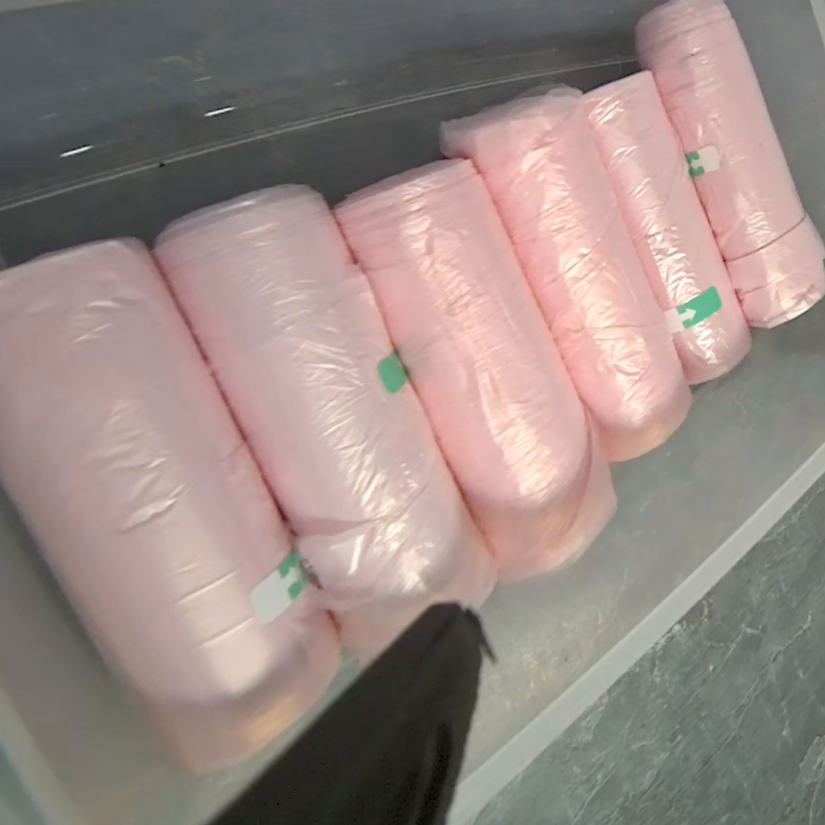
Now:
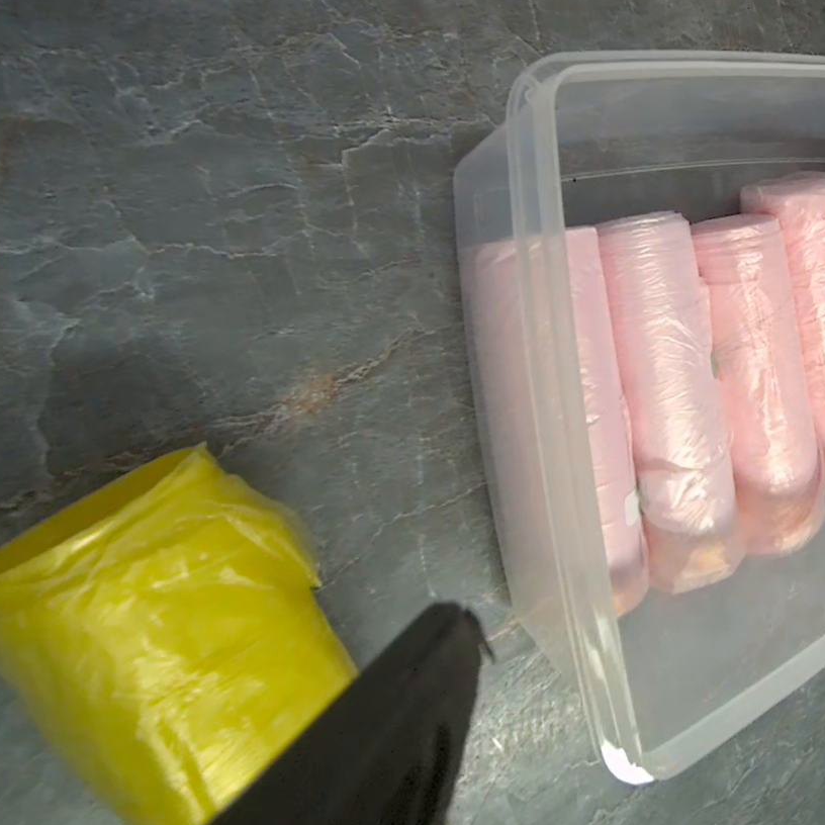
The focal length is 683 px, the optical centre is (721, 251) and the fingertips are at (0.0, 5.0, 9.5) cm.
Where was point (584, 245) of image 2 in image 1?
[95, 270]
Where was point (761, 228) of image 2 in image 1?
[428, 182]
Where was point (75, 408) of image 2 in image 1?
out of view
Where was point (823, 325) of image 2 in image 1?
[569, 282]
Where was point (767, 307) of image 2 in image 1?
[459, 284]
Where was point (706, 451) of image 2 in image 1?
[387, 492]
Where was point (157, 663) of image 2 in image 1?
out of view
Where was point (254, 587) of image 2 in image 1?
out of view
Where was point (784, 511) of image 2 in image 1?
[540, 524]
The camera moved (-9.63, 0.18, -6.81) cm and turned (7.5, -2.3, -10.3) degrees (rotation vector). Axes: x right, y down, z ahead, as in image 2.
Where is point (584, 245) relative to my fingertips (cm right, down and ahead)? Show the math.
Match in image 1: (95, 270)
Lens distortion: small
Corrected for the turn = (95, 270) rotated by (-7.5, 2.3, 10.3) degrees = (141, 251)
Disparity in x = 141 − 584 = -443 px
Pixels from centre = 141 − 721 = -580 px
Depth = (focal length × move right − pixels from centre × move ahead) / disparity = (683 × (-9.63) − (-580) × (-6.81)) / (-443) = (-6577.29 − 3949.8) / (-443) = -10527.09 / (-443) = 23.8 cm
Right of the camera = (x − centre x) × depth / focal length = (584 − 721) × 23.8 / 683 = -4.8 cm
Down from the camera = (y − centre y) × depth / focal length = (245 − 251) × 23.8 / 683 = -0.2 cm
Offset = (right, down, depth) − fingertips = (-4.8, -0.2, 23.8) − (0.0, 5.0, 9.5) = (-4.8, -5.2, 14.3) cm
Between the fingers? no
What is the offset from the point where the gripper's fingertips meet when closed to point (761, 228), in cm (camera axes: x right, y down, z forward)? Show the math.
Match in image 1: (428, 182)
Lens distortion: small
Corrected for the turn = (428, 182) rotated by (-7.5, 2.3, 10.3) degrees = (471, 224)
Disparity in x = 471 − 761 = -290 px
Pixels from centre = 471 − 721 = -250 px
Depth = (focal length × move right − pixels from centre × move ahead) / disparity = (683 × (-9.63) − (-250) × (-6.81)) / (-290) = (-6577.29 − 1702.5) / (-290) = -8279.79 / (-290) = 28.6 cm
Right of the camera = (x − centre x) × depth / focal length = (761 − 721) × 28.6 / 683 = 1.7 cm
Down from the camera = (y − centre y) × depth / focal length = (228 − 251) × 28.6 / 683 = -1.0 cm
Offset = (right, down, depth) − fingertips = (1.7, -1.0, 28.6) − (0.0, 5.0, 9.5) = (1.7, -6.0, 19.1) cm
Between the fingers? no
